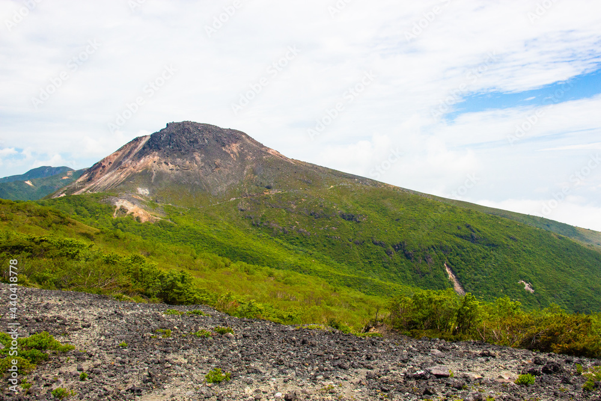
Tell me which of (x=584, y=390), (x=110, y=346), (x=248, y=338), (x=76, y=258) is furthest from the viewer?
(x=76, y=258)

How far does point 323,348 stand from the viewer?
18328 millimetres

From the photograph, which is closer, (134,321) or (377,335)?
(134,321)

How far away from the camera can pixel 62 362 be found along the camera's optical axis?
1328 cm

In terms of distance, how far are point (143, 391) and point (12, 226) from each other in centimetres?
6140

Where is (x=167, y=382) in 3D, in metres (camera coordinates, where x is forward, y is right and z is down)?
(12.80, -5.34, 7.31)

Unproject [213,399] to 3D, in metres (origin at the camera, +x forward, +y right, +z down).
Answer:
(11.79, -3.24, 7.38)

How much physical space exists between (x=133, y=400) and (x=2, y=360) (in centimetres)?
541

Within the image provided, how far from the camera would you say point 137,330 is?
59.7ft

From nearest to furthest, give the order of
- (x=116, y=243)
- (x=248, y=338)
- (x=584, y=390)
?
(x=584, y=390)
(x=248, y=338)
(x=116, y=243)

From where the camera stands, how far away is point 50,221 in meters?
68.8

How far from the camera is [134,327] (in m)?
18.6

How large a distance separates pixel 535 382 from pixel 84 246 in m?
49.2

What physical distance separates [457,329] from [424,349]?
8.22 m

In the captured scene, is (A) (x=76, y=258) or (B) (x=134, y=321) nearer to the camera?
(B) (x=134, y=321)

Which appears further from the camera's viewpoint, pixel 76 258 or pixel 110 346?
pixel 76 258

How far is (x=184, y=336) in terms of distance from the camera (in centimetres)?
1848

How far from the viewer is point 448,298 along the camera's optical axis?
1047 inches

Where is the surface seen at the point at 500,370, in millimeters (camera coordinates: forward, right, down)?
(14953, 9397, 7970)

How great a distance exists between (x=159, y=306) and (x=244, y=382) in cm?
1588

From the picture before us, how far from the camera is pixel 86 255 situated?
37.4 metres

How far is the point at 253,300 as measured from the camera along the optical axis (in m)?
32.2

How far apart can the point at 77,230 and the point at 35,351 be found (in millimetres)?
72193
